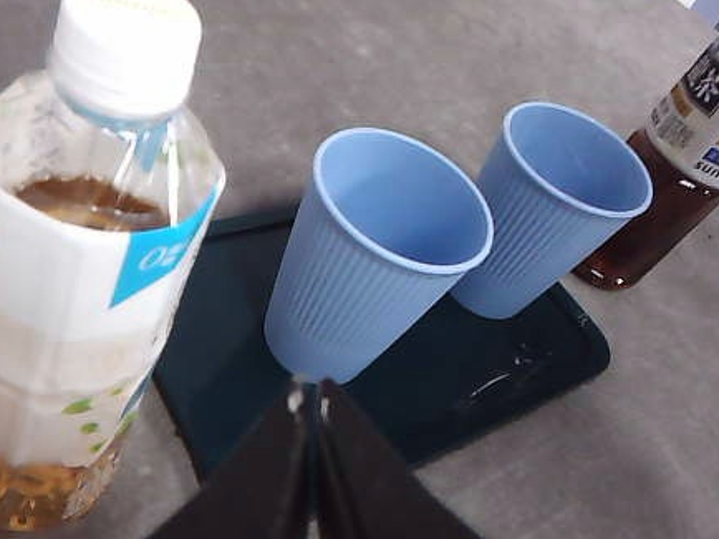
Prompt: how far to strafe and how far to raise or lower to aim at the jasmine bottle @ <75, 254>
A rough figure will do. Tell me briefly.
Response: Jog 2 inches to the left and 0 inches up.

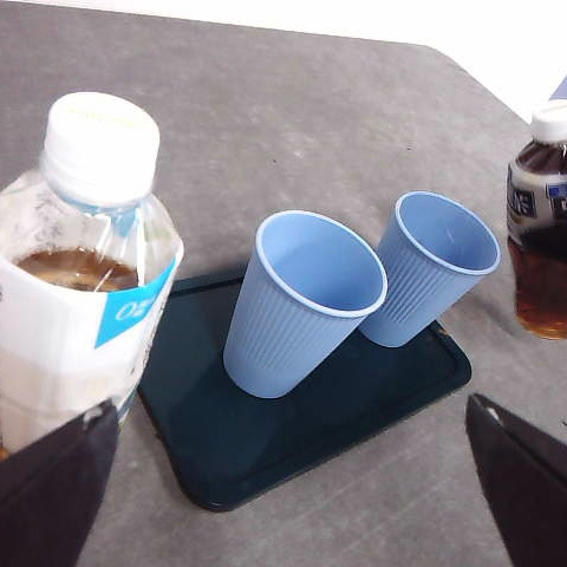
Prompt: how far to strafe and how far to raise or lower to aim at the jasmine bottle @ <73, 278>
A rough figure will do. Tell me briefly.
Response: Jog 3 inches to the left and 1 inch up.

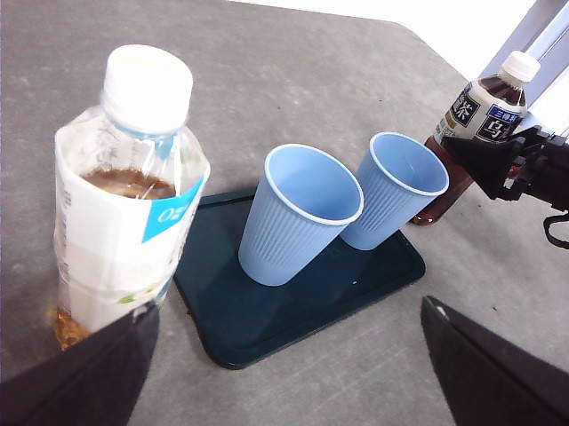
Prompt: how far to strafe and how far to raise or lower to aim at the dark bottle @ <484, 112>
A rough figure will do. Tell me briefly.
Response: Jog 7 inches to the right and 1 inch up.

